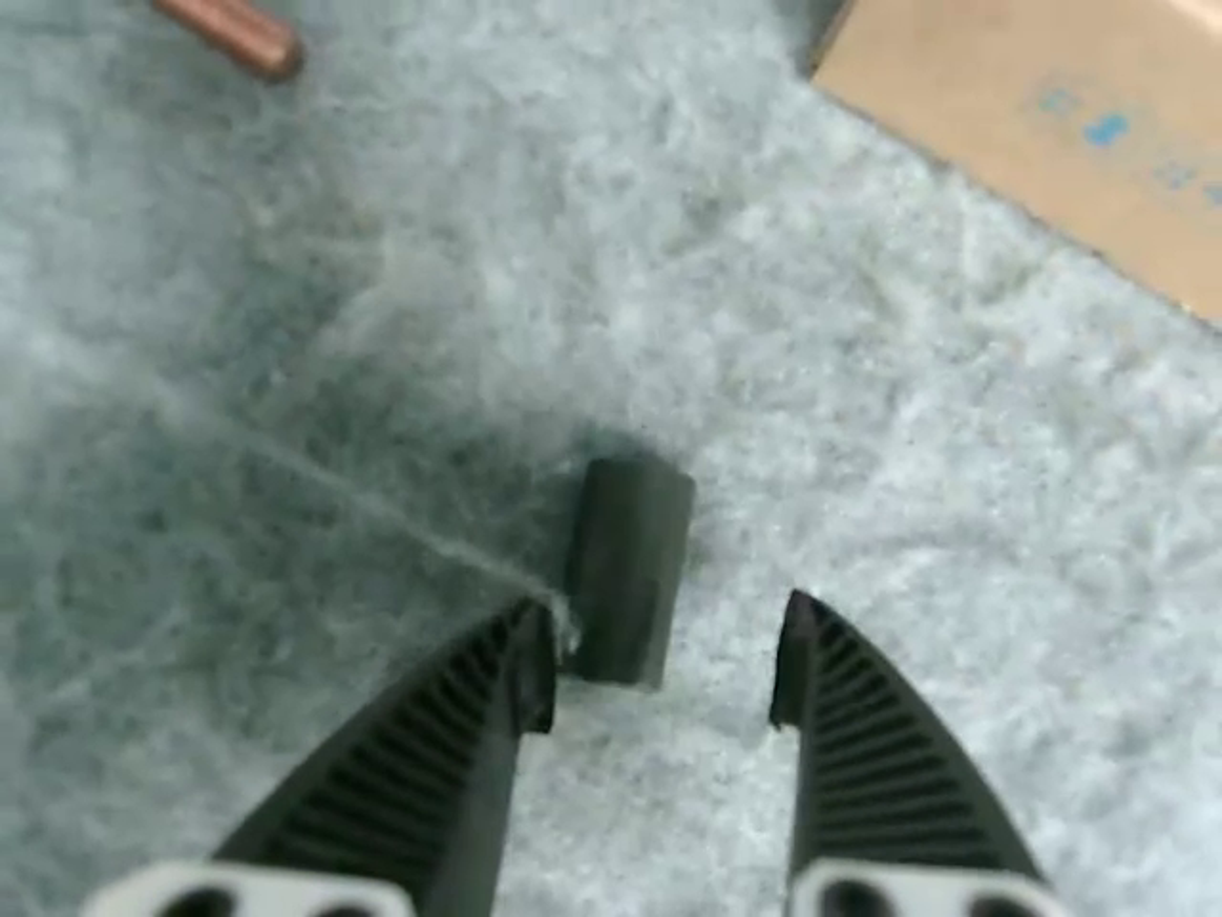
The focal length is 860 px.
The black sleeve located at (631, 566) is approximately 0.7 inches in width.
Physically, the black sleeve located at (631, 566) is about 1.4 inches in length.
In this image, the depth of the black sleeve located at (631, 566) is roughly 5.1 inches.
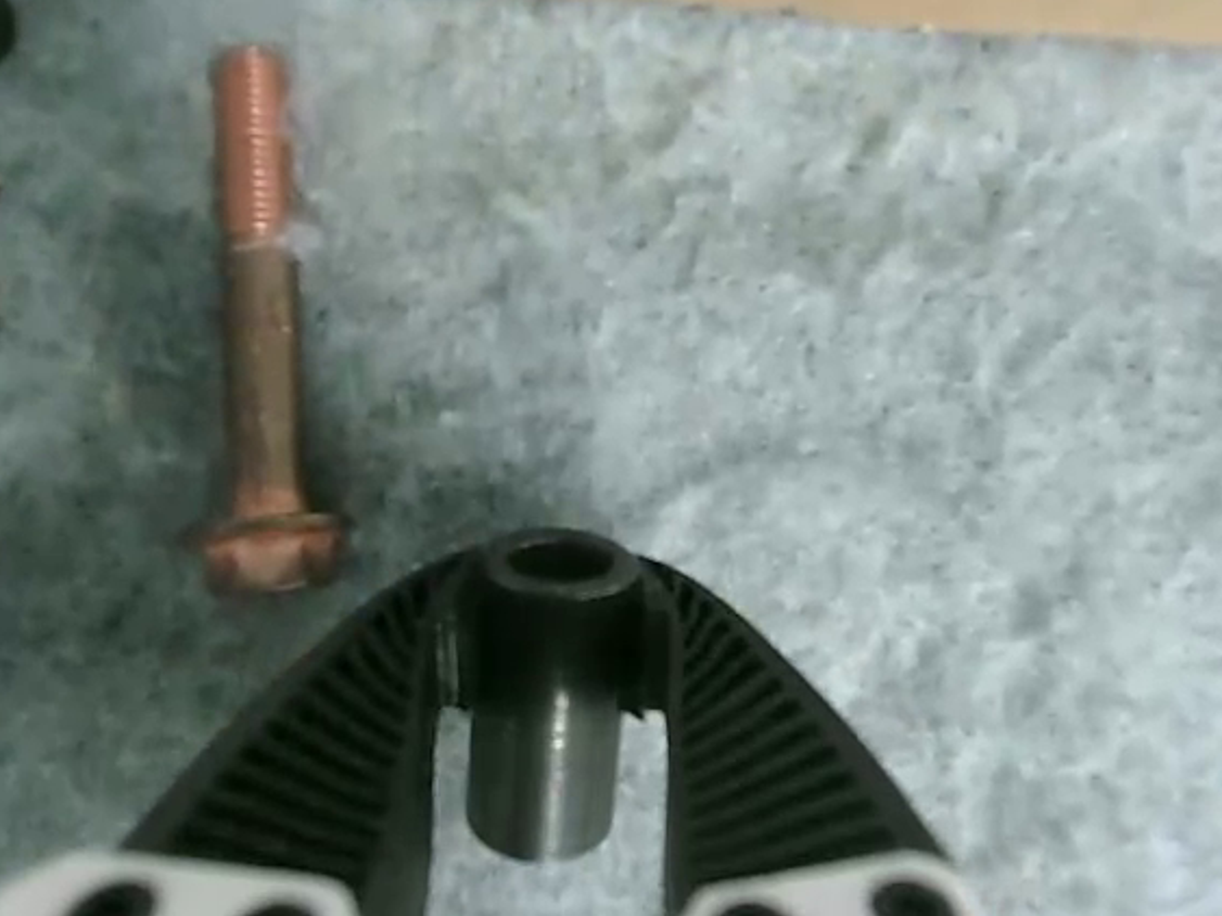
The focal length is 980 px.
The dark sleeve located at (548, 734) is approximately 0.8 inches in width.
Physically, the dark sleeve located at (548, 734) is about 1.4 inches in length.
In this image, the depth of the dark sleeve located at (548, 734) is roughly 4.1 inches.
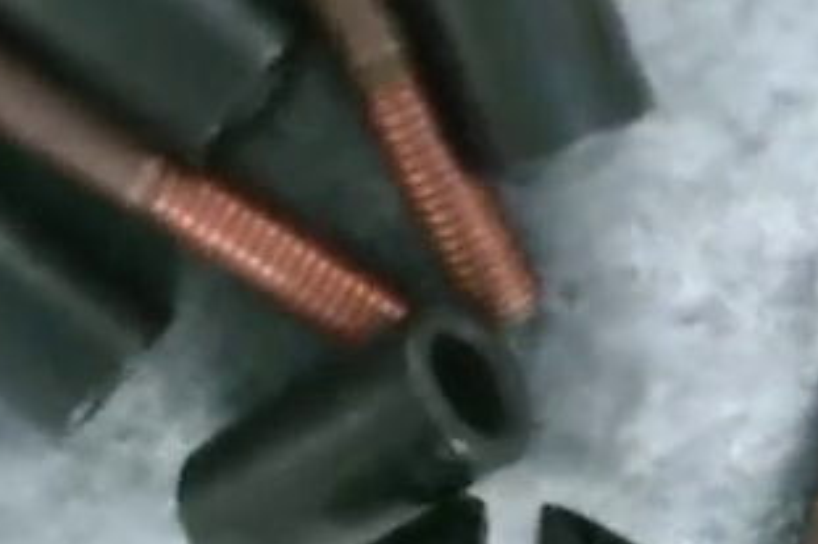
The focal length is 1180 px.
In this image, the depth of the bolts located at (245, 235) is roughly 4.6 inches.
